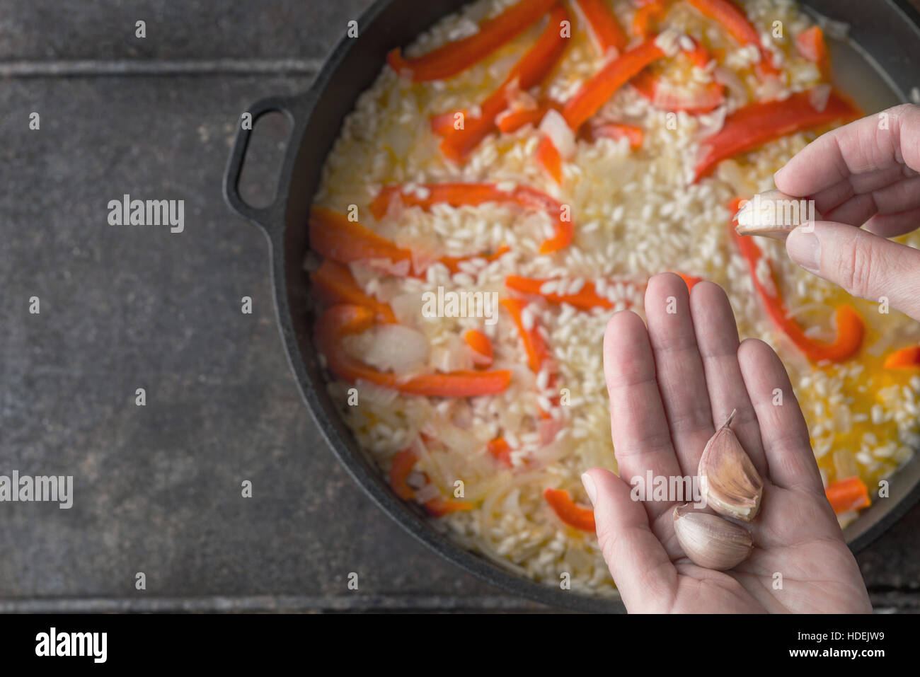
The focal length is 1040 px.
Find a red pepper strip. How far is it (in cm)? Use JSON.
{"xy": [367, 242], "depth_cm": 58.1}
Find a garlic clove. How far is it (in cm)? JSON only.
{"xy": [729, 475], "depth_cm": 46.7}
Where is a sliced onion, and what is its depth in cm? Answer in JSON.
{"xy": [394, 348], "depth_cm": 57.2}
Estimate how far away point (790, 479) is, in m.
0.48
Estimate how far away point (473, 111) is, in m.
0.59
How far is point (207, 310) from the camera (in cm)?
61.9
